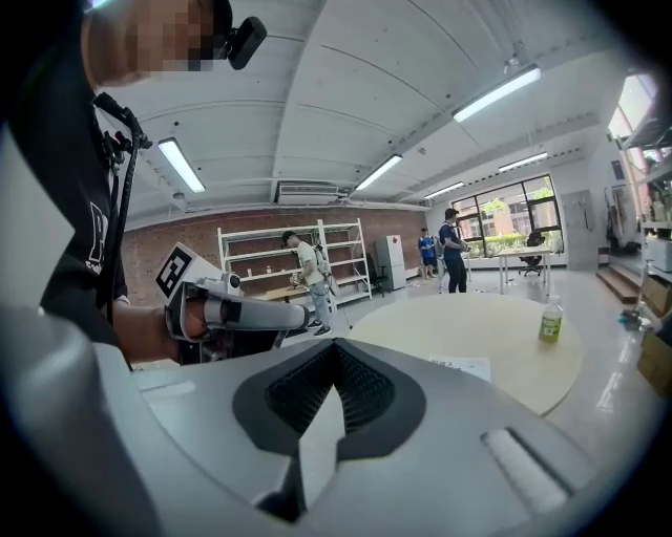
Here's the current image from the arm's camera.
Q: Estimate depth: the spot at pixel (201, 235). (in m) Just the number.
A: 2.805
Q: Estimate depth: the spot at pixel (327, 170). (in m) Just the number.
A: 2.867
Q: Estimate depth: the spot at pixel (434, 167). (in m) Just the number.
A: 3.018
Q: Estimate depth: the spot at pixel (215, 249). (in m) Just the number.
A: 2.937
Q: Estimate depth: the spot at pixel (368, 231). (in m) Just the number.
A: 4.482
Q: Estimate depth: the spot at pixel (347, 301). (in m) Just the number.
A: 3.848
